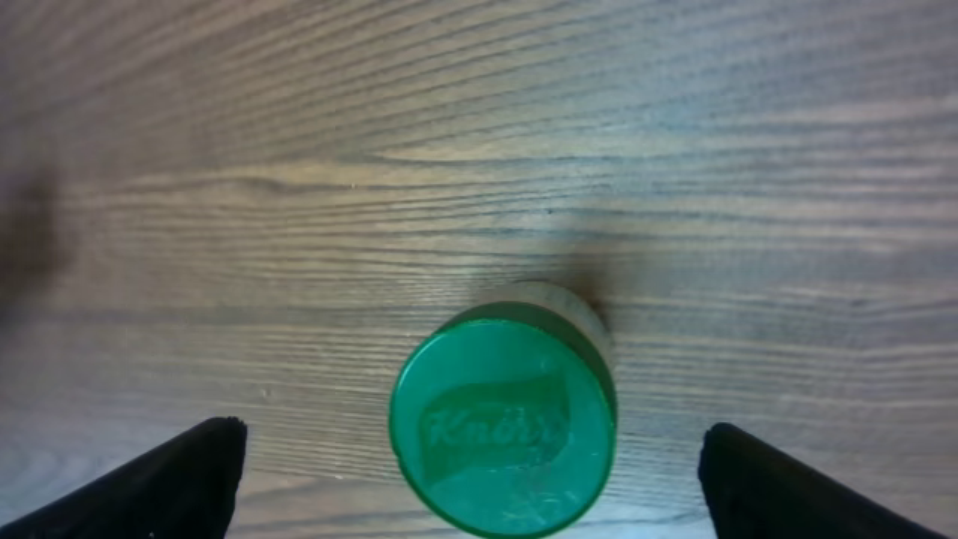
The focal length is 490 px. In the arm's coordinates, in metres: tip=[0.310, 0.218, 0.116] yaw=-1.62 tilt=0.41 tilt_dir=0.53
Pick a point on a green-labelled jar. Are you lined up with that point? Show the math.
Green-labelled jar: pixel (503, 394)
Going straight down, the gripper lands at: (506, 386)
Offset right in the image ≈ 0.000 m
Offset up in the image ≈ -0.002 m
Image right, in the arm's axes = (cos(yaw), sin(yaw)) = (cos(-1.62), sin(-1.62)) = (-0.049, -0.999)
Image up, in the arm's axes = (-sin(yaw), cos(yaw)) = (0.999, -0.049)
Move = offset right × image right + offset up × image up = 0.000 × (-0.049, -0.999) + (-0.002) × (0.999, -0.049) = (-0.002, 0.000) m
Goal = tip + move = (0.310, 0.218) + (-0.002, 0.000) = (0.308, 0.218) m
Length of the move = √((-0.002)² + 0.000²) = 0.002 m
Lined up (within 0.02 m)? 0.002 < 0.02, so yes
